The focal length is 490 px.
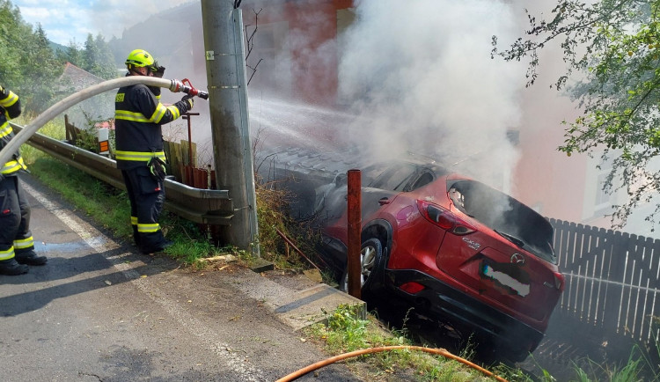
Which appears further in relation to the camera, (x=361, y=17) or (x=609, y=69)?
(x=361, y=17)

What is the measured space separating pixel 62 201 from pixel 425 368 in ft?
17.4

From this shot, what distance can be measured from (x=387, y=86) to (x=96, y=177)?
4.76 m

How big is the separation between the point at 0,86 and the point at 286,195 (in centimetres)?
290

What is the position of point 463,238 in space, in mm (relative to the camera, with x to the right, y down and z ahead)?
(1138, 409, 4223)

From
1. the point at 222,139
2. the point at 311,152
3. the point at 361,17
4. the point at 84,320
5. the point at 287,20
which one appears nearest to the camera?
the point at 84,320

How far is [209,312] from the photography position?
3412 millimetres

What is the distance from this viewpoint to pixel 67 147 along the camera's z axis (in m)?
7.11

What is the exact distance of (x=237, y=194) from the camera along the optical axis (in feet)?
14.4

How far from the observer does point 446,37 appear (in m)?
7.82

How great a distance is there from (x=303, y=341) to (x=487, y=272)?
194cm

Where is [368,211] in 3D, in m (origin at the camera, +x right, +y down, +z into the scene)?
(0.39, 0.21, 5.06)

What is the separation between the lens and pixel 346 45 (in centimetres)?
979

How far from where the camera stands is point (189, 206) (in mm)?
4656

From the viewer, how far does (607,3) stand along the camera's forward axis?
19.1ft

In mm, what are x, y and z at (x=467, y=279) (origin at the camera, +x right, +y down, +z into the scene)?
(1187, 763, 4266)

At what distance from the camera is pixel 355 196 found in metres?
4.04

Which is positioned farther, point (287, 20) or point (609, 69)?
point (287, 20)

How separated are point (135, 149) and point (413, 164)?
8.95 feet

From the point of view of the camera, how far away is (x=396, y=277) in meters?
4.44

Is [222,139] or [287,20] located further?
[287,20]

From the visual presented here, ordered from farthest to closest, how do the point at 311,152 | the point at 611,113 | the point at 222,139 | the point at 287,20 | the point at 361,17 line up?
the point at 287,20, the point at 361,17, the point at 311,152, the point at 611,113, the point at 222,139

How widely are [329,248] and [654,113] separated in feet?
14.9
